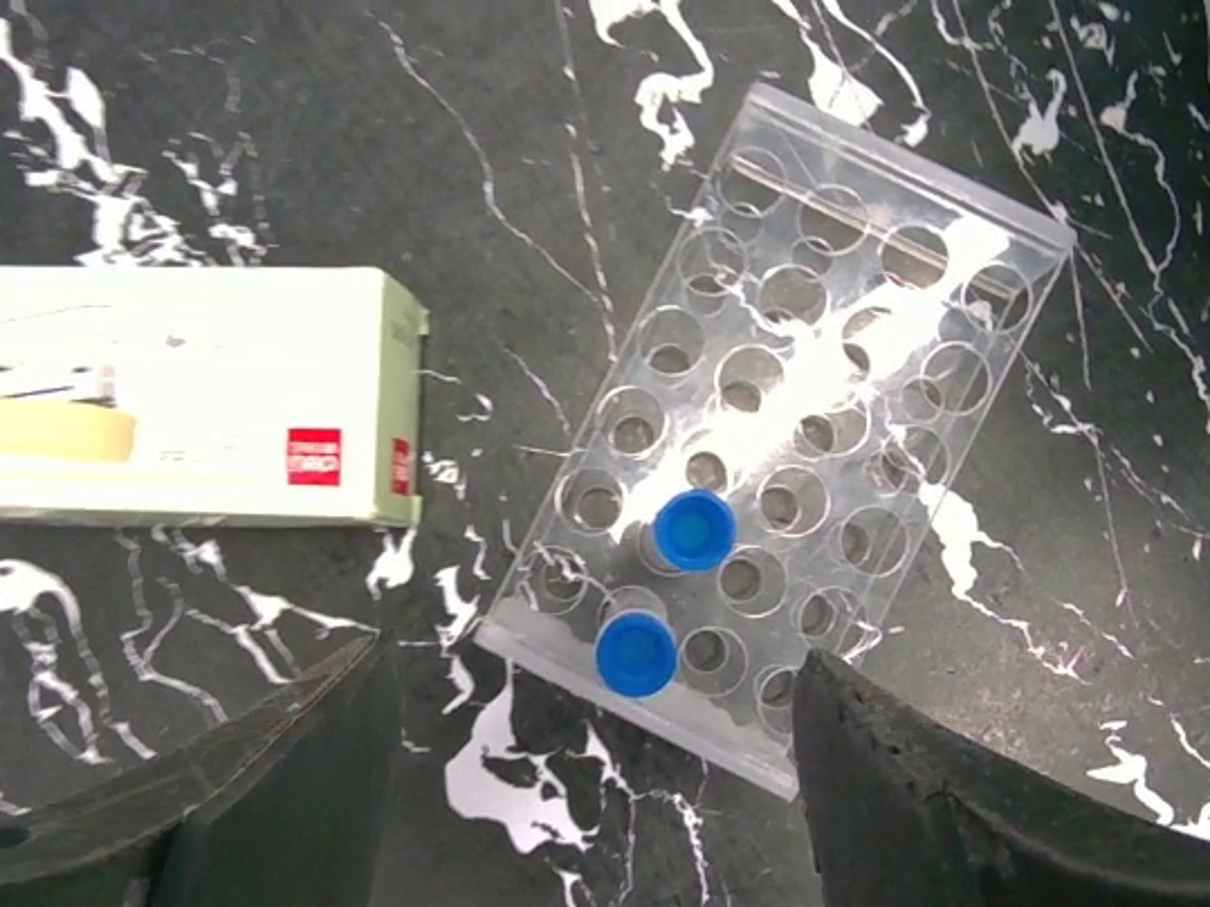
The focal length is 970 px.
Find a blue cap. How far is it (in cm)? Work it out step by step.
Location: (634, 640)
Opposite edges: (636, 611), (636, 697)
Apparent size = 697 - 611 = 86 px
True size ≈ 1.3 cm
Distance from the camera = focal length × true size / apparent size = 970 × 1.3 / 86 = 14.7 cm
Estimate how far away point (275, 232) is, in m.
0.244
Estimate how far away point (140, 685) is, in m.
0.244
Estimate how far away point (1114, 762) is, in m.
0.231
